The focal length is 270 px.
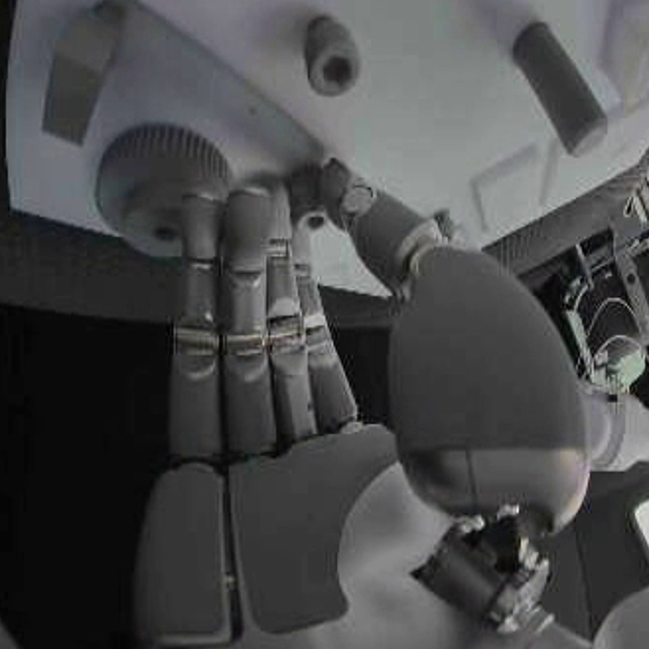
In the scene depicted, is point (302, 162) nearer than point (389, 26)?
No

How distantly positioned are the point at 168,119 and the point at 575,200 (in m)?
0.40

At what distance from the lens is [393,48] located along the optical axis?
56 mm

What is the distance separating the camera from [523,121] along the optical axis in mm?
93

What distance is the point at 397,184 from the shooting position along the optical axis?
0.13 m

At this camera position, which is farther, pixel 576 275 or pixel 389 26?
pixel 576 275

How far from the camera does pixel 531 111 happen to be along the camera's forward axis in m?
0.09

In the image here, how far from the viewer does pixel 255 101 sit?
78 mm

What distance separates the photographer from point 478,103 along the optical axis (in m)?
0.08

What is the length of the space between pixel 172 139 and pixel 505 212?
250mm

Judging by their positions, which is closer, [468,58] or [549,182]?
[468,58]

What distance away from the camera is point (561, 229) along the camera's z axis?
0.32 m

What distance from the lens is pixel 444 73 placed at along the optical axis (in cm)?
6.5

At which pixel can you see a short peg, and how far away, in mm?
[561, 85], 42 mm

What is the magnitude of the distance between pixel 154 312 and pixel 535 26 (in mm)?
315

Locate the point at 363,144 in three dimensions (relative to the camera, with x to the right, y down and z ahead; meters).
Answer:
(0.015, -0.057, 0.095)

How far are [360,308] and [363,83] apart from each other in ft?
1.16

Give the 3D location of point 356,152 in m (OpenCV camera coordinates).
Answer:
(0.012, -0.056, 0.098)
